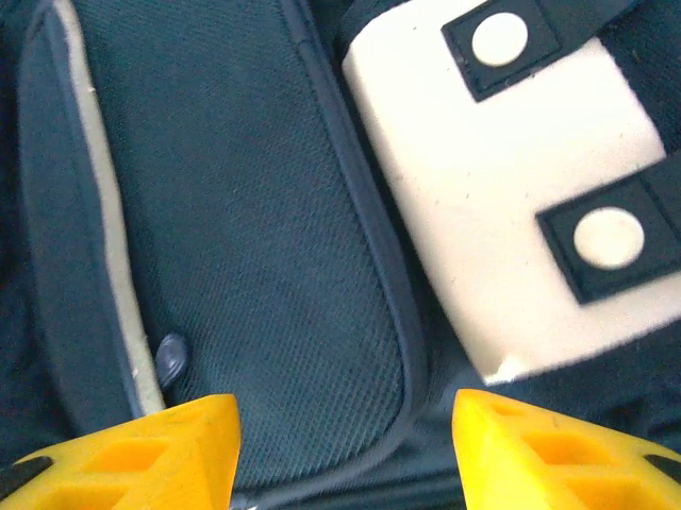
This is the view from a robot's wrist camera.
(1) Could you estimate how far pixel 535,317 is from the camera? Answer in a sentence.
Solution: The z-distance from the camera to pixel 535,317 is 9.8 cm.
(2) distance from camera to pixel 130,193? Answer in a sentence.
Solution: The scene depth at pixel 130,193 is 17.7 cm.
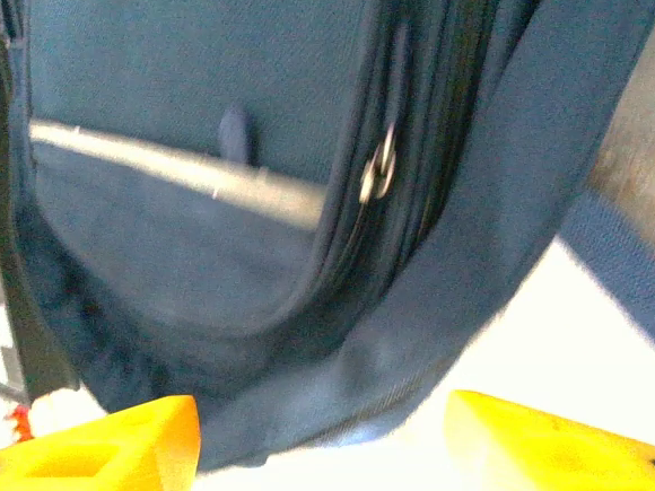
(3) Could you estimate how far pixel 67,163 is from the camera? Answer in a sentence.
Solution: The z-distance from the camera to pixel 67,163 is 23.2 cm.
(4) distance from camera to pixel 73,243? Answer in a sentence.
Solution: The scene depth at pixel 73,243 is 23.5 cm.
